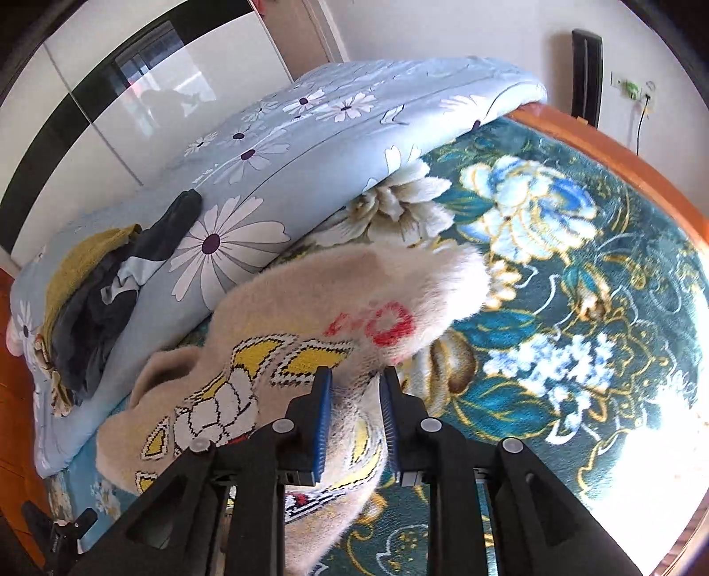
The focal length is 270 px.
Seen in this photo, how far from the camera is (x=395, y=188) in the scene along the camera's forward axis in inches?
13.87

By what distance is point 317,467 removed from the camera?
2.69 inches

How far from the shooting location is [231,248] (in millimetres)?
319

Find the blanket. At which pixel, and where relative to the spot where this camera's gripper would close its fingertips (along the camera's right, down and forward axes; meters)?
[576, 310], offset (0.210, -0.030, 0.064)

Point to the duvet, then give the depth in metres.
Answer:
[288, 146], 0.416 metres

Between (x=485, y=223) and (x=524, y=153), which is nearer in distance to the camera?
(x=485, y=223)

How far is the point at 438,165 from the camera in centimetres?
34.8

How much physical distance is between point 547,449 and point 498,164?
1.188 ft

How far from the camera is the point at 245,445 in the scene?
0.072 metres

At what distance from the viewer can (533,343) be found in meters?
0.199

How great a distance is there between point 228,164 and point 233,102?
1.060 meters

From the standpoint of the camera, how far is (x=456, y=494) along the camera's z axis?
51mm

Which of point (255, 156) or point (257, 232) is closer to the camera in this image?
point (257, 232)

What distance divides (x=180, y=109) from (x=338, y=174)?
4.502ft

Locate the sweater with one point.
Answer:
(310, 319)

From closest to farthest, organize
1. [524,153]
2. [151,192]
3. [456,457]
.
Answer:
[456,457], [524,153], [151,192]

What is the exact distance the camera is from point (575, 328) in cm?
18.7

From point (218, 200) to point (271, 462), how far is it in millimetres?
472

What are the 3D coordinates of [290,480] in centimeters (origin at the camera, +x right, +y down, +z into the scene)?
(-1.9, 5.2, 6.6)

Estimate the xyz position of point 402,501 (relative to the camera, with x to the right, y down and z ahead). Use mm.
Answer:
(39, 157, 171)
